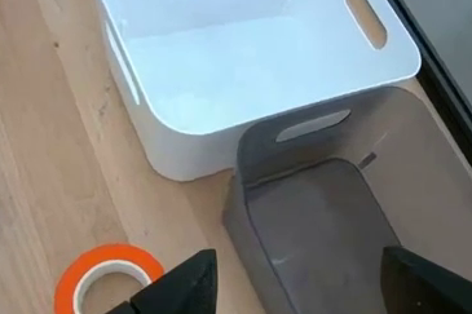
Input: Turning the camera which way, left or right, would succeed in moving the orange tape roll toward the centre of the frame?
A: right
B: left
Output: B
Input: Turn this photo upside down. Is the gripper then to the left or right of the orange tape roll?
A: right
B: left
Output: B
